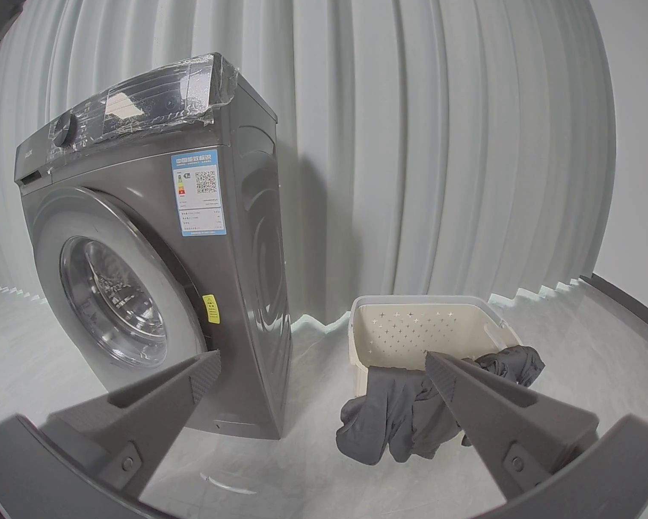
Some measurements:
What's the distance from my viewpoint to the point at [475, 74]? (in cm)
Approximately 59.9 cm
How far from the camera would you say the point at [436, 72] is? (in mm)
Approximately 594 mm
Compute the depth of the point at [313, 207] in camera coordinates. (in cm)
Approximately 81.5 cm
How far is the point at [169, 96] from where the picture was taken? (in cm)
Approximately 19.5 cm
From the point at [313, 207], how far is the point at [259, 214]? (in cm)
Approximately 43.1 cm
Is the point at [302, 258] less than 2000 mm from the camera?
Yes
